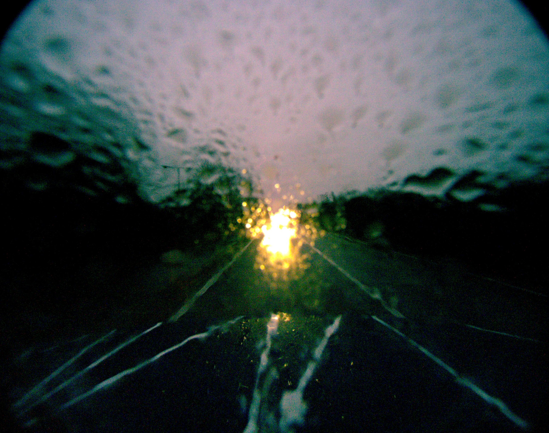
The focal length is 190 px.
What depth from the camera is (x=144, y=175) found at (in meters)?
18.2

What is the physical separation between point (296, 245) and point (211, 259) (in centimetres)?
472

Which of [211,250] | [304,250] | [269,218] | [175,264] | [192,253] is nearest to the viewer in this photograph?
[175,264]

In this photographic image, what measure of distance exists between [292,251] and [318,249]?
1.31 m

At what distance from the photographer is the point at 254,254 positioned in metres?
8.78

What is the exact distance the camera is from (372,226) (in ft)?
62.3

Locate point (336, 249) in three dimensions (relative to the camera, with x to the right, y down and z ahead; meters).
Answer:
(3.06, 1.54, 9.70)

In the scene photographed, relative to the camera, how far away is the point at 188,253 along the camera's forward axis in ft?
34.4

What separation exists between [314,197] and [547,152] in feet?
83.6

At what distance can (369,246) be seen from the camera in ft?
35.7

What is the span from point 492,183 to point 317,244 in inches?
881

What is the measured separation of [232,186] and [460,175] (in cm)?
6065

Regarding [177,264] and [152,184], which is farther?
[152,184]

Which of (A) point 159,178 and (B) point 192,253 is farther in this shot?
(A) point 159,178

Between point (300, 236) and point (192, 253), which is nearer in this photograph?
point (192, 253)

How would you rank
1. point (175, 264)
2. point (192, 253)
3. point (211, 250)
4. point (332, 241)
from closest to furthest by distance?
point (175, 264) < point (192, 253) < point (211, 250) < point (332, 241)

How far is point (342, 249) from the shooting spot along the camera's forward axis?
9563mm

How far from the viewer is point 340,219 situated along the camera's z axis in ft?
95.9

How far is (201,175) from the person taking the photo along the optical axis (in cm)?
5216

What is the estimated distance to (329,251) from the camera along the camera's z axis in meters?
9.10

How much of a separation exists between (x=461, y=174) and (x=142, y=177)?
31730 mm

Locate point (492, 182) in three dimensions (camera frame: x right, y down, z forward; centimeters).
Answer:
(2077, -350, 1847)

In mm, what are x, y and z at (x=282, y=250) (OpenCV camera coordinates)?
(362, 1571, 9484)
